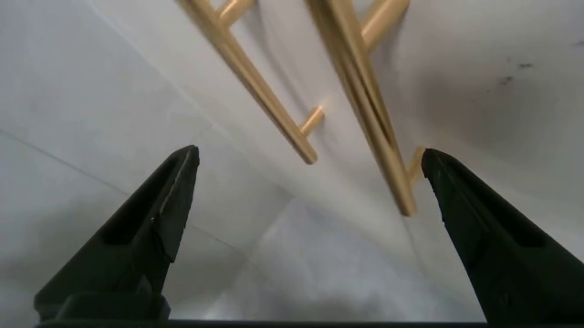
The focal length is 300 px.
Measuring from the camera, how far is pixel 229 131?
0.620 meters

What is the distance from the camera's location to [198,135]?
24.55 inches

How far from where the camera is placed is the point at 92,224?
0.566 metres

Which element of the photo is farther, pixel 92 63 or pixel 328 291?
pixel 328 291

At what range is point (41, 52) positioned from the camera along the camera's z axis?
1.377ft

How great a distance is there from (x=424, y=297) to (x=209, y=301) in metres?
0.585

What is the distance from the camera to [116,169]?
54.9cm

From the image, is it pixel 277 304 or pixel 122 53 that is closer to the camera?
pixel 122 53

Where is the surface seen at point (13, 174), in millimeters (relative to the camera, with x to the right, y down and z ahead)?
(-430, 18, 456)

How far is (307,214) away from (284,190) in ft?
0.317

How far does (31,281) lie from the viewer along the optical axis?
0.548m

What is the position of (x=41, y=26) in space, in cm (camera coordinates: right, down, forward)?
(-34.5, -19.1, 40.8)

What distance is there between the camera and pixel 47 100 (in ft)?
1.462

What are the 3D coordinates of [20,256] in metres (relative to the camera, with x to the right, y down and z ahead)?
(-0.475, 0.166, 0.518)

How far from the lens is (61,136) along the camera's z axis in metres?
0.474

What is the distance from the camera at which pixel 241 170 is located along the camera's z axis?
0.735m

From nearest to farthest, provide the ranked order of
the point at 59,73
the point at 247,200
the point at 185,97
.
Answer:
the point at 59,73
the point at 185,97
the point at 247,200

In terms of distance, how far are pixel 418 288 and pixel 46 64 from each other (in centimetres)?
78.7

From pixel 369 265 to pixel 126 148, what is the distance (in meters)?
0.586

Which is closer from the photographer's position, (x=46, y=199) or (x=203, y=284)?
(x=46, y=199)

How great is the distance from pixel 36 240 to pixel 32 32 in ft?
1.153

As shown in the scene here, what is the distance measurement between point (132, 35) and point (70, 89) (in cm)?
13.1

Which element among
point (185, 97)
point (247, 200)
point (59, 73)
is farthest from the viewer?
point (247, 200)
